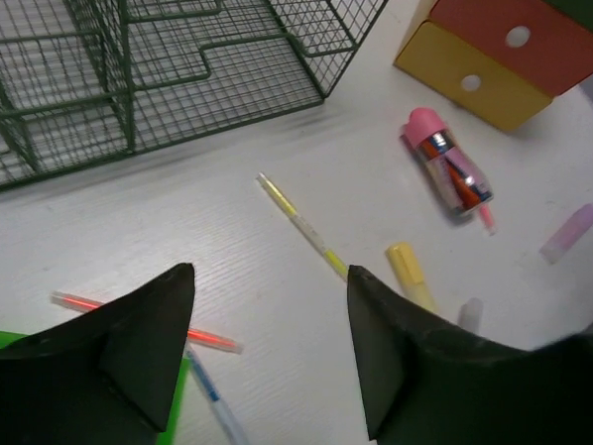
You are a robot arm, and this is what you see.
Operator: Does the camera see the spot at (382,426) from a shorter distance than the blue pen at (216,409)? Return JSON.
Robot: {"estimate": true}
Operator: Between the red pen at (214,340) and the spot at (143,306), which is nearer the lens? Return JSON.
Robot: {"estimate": "spot at (143,306)"}
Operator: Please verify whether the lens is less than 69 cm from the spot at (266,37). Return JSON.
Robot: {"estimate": true}
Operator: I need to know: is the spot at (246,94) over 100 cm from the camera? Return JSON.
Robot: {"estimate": false}
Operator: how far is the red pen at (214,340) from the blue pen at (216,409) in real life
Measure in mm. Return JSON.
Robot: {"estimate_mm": 53}
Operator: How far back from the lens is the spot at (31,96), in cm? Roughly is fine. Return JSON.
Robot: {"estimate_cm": 34}
